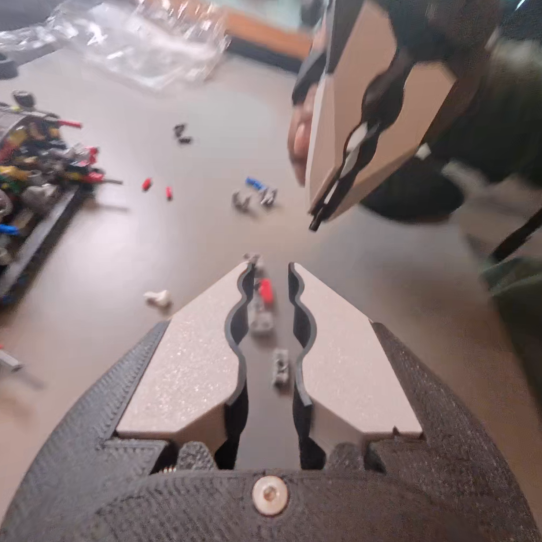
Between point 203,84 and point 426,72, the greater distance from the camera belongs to point 203,84.
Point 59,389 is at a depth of 154 millimeters.
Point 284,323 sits 214 millimeters from the camera.
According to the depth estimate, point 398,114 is 160 millimeters from the camera.
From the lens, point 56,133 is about 233 millimeters away.
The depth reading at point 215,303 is 103 millimeters.
